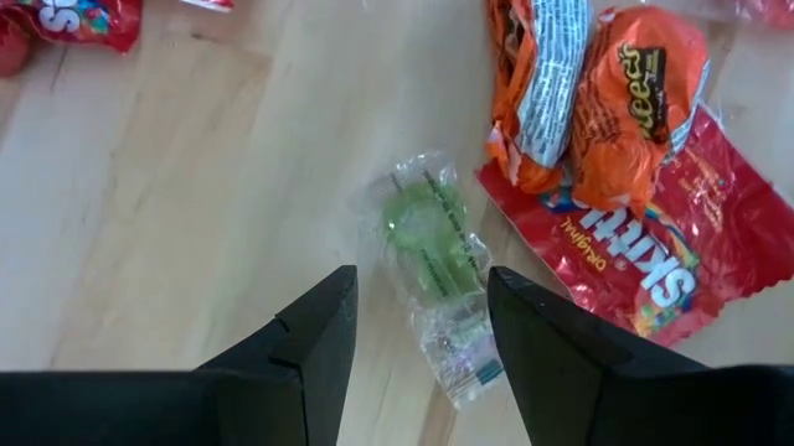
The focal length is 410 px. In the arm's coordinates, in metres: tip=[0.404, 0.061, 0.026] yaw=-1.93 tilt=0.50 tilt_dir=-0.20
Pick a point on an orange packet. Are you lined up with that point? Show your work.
Orange packet: at (646, 62)
Going straight down, the gripper lands at: (433, 286)
Offset right in the image: about 0.066 m
Offset up in the image: about 0.067 m
Image right, in the arm's axes = (cos(yaw), sin(yaw)) = (cos(-1.93), sin(-1.93)) = (-0.352, -0.936)
Image up, in the arm's axes = (-sin(yaw), cos(yaw)) = (0.936, -0.352)
Move = offset right * image right + offset up * image up = 0.066 * (-0.352, -0.936) + 0.067 * (0.936, -0.352) = (0.039, -0.085) m
Goal = tip + move = (0.404, 0.061) + (0.039, -0.085) = (0.443, -0.024) m
Distance to move = sqrt(0.039^2 + (-0.085)^2) = 0.094 m
Lined up (within 0.02 m)? 0.094 >= 0.02, so no
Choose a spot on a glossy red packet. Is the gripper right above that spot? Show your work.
Glossy red packet: at (654, 271)
Going straight down, the gripper lands at: (433, 286)
Offset right in the image: about 0.070 m
Offset up in the image: about 0.005 m
Image right, in the arm's axes = (cos(yaw), sin(yaw)) = (cos(-1.93), sin(-1.93)) = (-0.352, -0.936)
Image up, in the arm's axes = (-sin(yaw), cos(yaw)) = (0.936, -0.352)
Move = offset right * image right + offset up * image up = 0.070 * (-0.352, -0.936) + 0.005 * (0.936, -0.352) = (-0.020, -0.067) m
Goal = tip + move = (0.404, 0.061) + (-0.020, -0.067) = (0.384, -0.006) m
Distance to move = sqrt((-0.020)^2 + (-0.067)^2) = 0.070 m
Lined up (within 0.02 m)? 0.070 >= 0.02, so no
